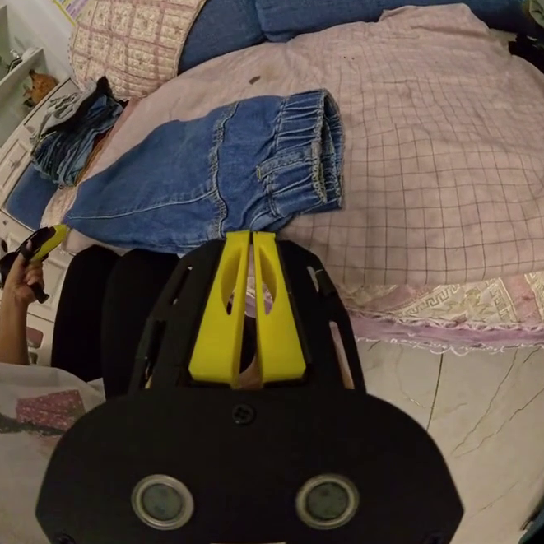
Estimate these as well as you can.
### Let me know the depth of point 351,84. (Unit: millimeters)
422 mm

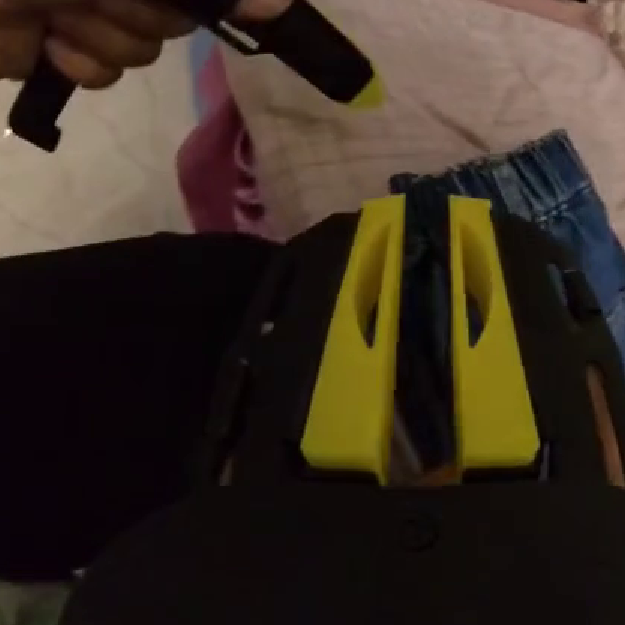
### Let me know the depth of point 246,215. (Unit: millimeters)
517 mm

